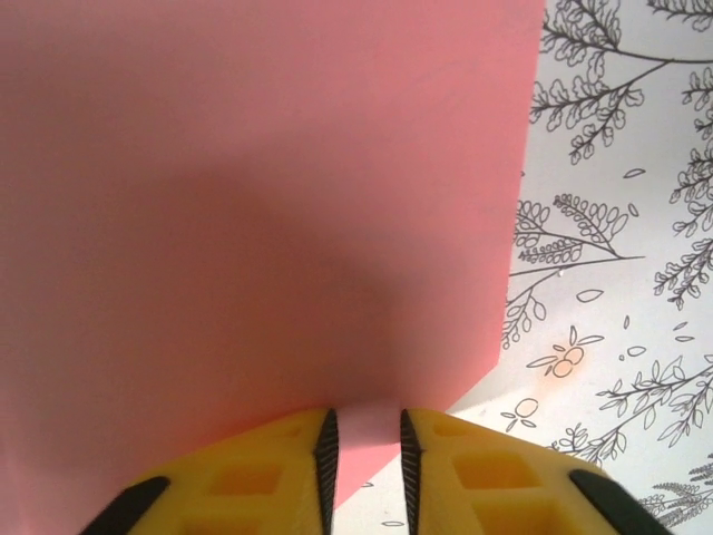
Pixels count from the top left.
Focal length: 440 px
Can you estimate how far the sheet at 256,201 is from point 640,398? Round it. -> around 4 inches
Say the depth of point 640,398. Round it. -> around 4 inches
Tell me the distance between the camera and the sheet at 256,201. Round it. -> around 3 inches
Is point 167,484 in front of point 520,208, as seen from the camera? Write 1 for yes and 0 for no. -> 1
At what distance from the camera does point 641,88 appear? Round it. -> around 3 inches
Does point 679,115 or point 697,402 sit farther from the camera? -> point 697,402
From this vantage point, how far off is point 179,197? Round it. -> around 3 inches
